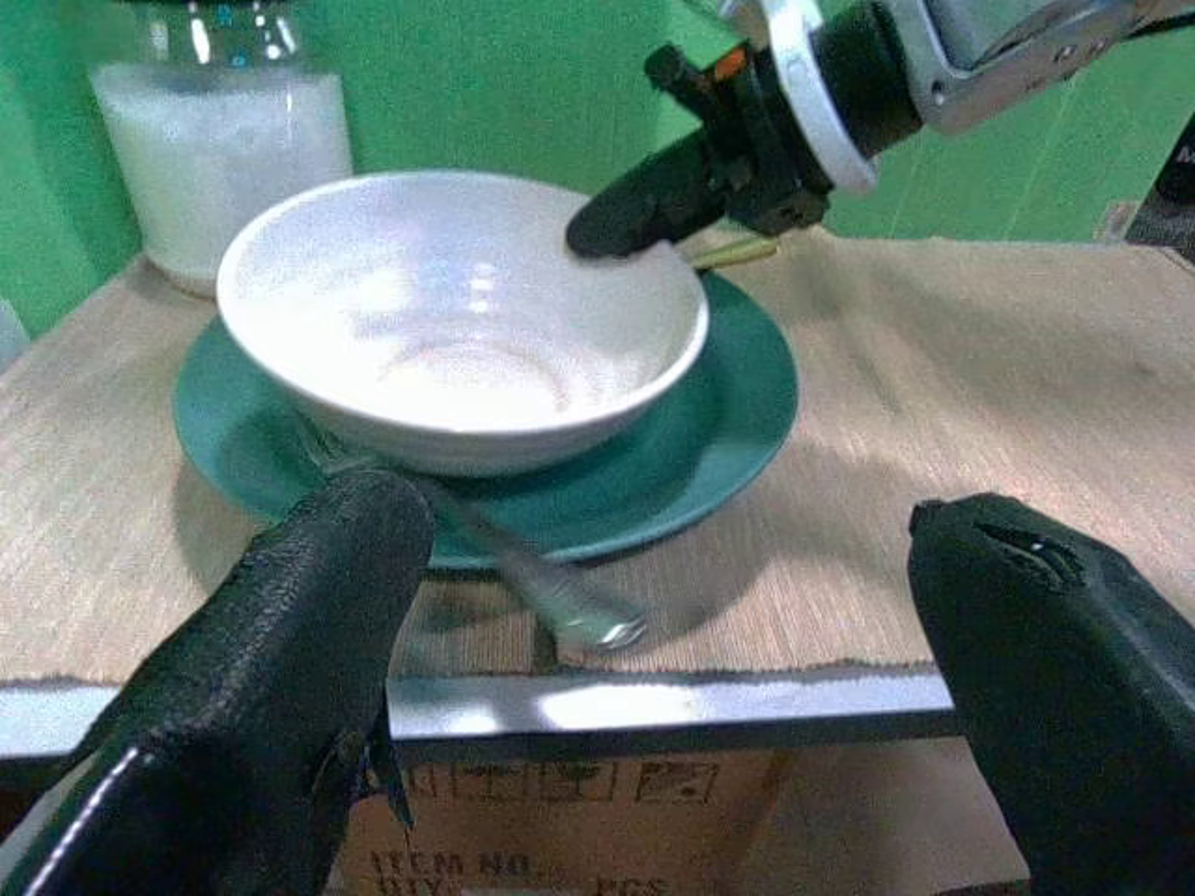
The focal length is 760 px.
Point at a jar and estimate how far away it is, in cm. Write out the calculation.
Pixel: (221, 101)
Edge pixels: (118, 157), (341, 86)
Size in pixels = √((341 - 118)² + (157 - 86)²) = 234 px
Real size ≈ 10.7 cm
Distance = focal length × real size / size in pixels = 760 × 10.7 / 234 = 34.8 cm
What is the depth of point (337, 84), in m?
0.383
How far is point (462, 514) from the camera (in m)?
0.233
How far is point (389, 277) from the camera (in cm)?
31.8
